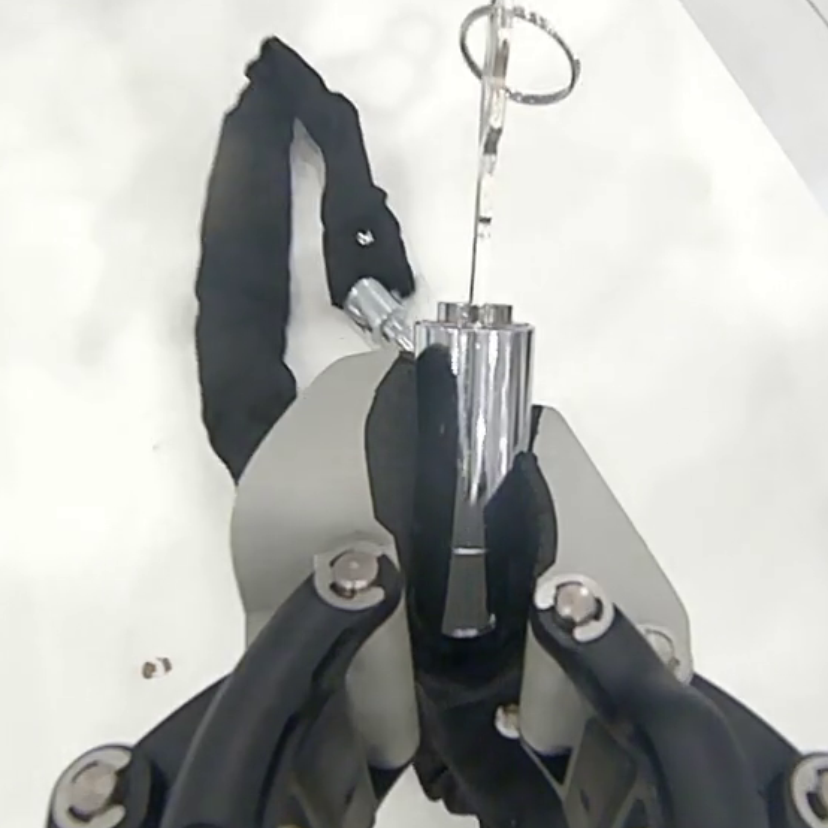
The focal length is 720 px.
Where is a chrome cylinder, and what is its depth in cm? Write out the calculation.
Location: (487, 347)
Endpoints: (474, 304), (474, 635)
Size in pixels = 635 − 304 = 331 px
Real size ≈ 5.3 cm
Depth = focal length × real size ÷ size in pixels = 720 × 5.3 ÷ 331 = 11.5 cm
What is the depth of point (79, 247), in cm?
28.8
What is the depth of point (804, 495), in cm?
24.2
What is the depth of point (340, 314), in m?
0.275
